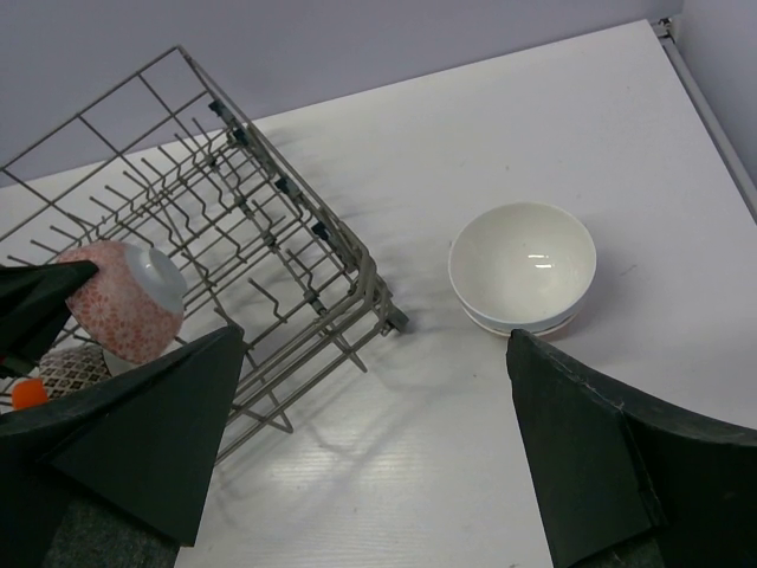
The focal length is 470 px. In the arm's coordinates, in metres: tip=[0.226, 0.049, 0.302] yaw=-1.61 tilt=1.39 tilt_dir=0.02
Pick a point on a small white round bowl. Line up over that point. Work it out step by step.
Small white round bowl: at (522, 259)
Where the gripper would land: (483, 464)
Error right in the image ~ 0.057 m
Error up in the image ~ 0.184 m
Image right, in the arm's axes = (cos(yaw), sin(yaw)) = (cos(-1.61), sin(-1.61)) = (-0.039, -0.999)
Image up, in the arm's axes = (-sin(yaw), cos(yaw)) = (0.999, -0.039)
Move = error right * image right + error up * image up = 0.057 * (-0.039, -0.999) + 0.184 * (0.999, -0.039) = (0.182, -0.064) m
Goal = tip + move = (0.226, 0.049) + (0.182, -0.064) = (0.408, -0.015) m
Distance to move = sqrt(0.182**2 + (-0.064)**2) = 0.193 m
Already lined up (within 0.02 m)? 0.193 >= 0.02, so no
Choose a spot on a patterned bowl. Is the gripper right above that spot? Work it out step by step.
Patterned bowl: at (130, 308)
Where the gripper would land: (483, 464)
Error right in the image ~ -0.240 m
Error up in the image ~ 0.099 m
Image right, in the arm's axes = (cos(yaw), sin(yaw)) = (cos(-1.61), sin(-1.61)) = (-0.039, -0.999)
Image up, in the arm's axes = (-sin(yaw), cos(yaw)) = (0.999, -0.039)
Move = error right * image right + error up * image up = -0.240 * (-0.039, -0.999) + 0.099 * (0.999, -0.039) = (0.108, 0.236) m
Goal = tip + move = (0.226, 0.049) + (0.108, 0.236) = (0.334, 0.285) m
Distance to move = sqrt(0.108**2 + 0.236**2) = 0.260 m
Lined up (within 0.02 m)? 0.260 >= 0.02, so no
